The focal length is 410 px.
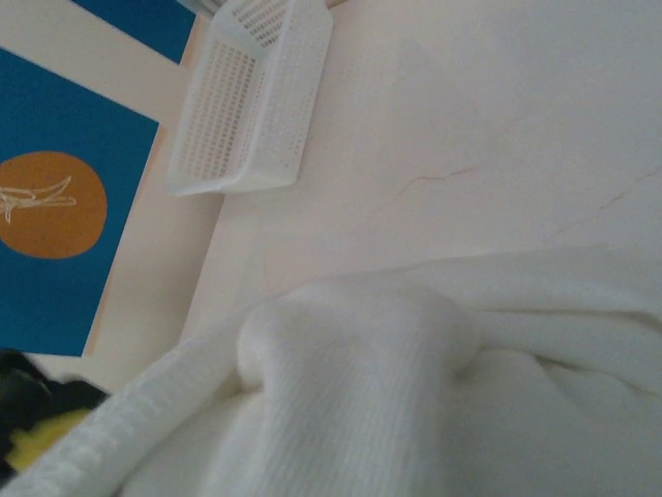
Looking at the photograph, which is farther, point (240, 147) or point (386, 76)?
point (240, 147)

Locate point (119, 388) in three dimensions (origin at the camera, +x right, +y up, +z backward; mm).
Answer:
(-364, -244, -701)

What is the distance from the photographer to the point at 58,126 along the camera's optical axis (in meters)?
0.60

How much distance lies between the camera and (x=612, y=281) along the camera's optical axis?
10.35 inches

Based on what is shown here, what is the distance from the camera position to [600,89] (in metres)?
0.32

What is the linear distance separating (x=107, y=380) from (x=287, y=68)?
0.58m

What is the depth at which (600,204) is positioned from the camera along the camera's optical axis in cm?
30.0

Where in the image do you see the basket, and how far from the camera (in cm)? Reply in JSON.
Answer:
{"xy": [301, 93], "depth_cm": 55.9}

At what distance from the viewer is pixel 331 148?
0.55m

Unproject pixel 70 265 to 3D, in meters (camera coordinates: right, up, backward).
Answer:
(-0.404, -0.027, -0.630)

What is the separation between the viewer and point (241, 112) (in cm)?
73.2

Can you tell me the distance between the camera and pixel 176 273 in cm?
74.4

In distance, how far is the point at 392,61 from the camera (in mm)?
506

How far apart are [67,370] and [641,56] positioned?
81.4 centimetres

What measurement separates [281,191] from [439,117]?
0.26 meters

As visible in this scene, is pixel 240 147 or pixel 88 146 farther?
pixel 240 147

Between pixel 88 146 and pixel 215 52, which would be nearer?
pixel 88 146

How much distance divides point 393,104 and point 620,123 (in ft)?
0.80
